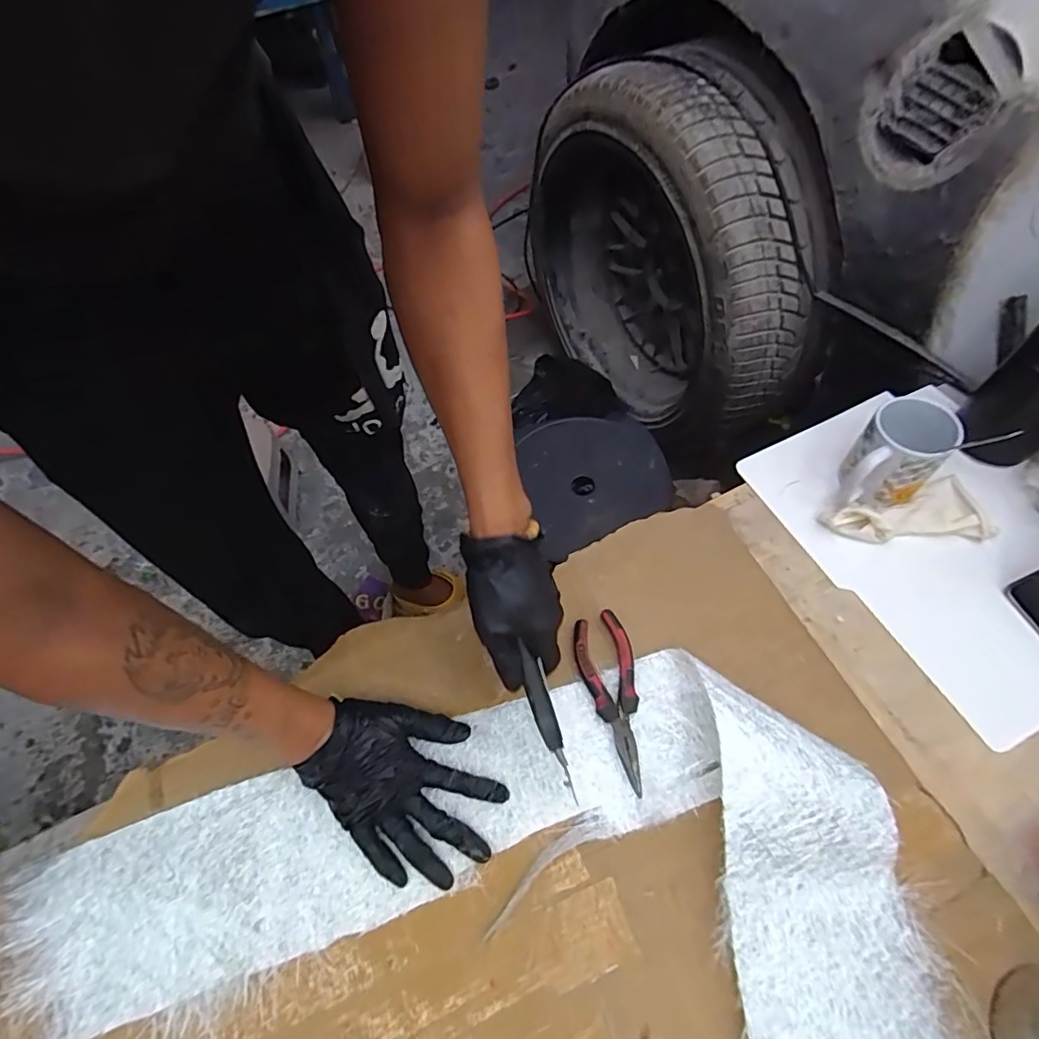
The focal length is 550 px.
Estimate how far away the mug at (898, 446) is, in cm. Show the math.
Opposite edges: (938, 403), (838, 509)
Physical size: about 15.7 cm
Apparent size = sqrt((938 - 838)^2 + (509 - 403)^2) = 146 px
Depth = focal length * physical size / apparent size = 550 * 15.7 / 146 = 59.1 cm
